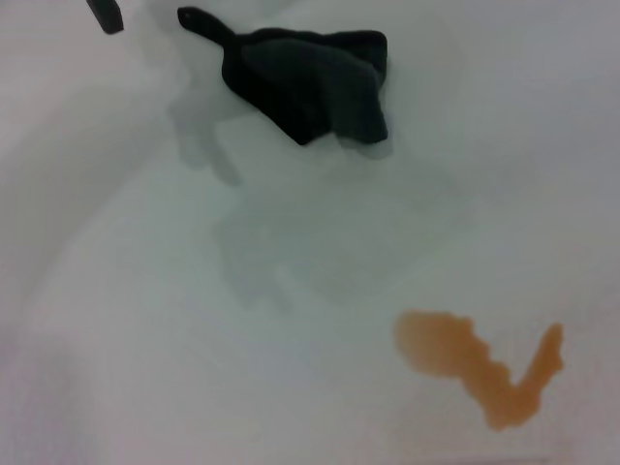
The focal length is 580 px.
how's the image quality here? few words Soft and slightly blurry, with diffuse shadows.
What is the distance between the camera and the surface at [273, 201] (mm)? 317
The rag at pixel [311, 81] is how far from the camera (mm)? 327
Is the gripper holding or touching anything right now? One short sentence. No, nothing appears to be held or touched by a gripper in this view.
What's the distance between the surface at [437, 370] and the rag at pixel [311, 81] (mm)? 169
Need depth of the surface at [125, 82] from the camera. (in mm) 366
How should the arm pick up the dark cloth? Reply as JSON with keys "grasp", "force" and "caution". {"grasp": "pinch a raised fold from above", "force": "light but firm enough that the fabric doesn't slip", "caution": "lift slowly, since soft cloth shifts and droops"}
